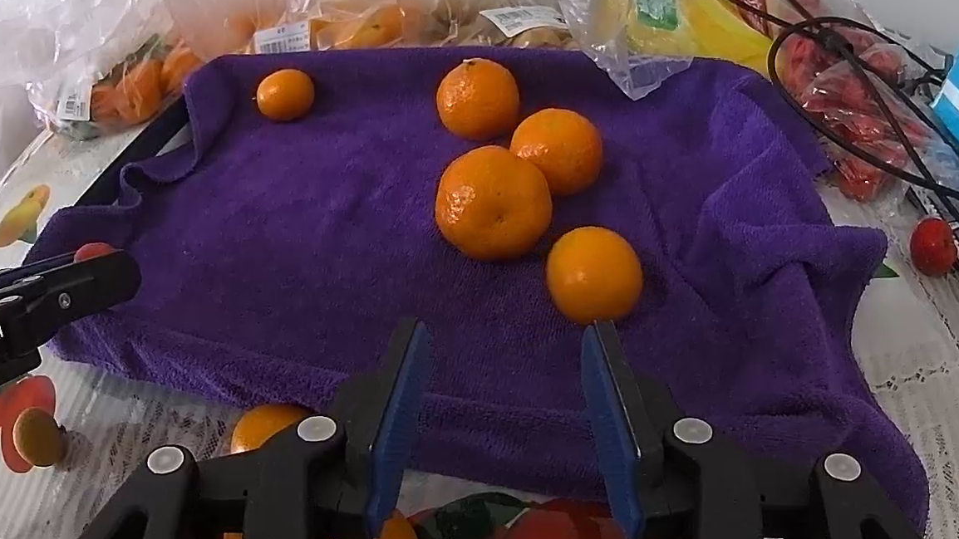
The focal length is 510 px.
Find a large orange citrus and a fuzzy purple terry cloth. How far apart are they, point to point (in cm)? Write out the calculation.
Large orange citrus: at (478, 93), depth ≈ 24.6 cm
Fuzzy purple terry cloth: at (284, 247), depth ≈ 21.5 cm
Gap in the image plane ≈ 11.3 cm
Depth gap = 24.6 - 21.5 = 3.1 cm
Distance = √(gap in the image plane² + depth gap²) = √(11.3² + 3.1²) = 11.7 cm
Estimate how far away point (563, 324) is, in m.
0.178
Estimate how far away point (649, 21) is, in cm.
27.0
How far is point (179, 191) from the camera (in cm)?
24.9
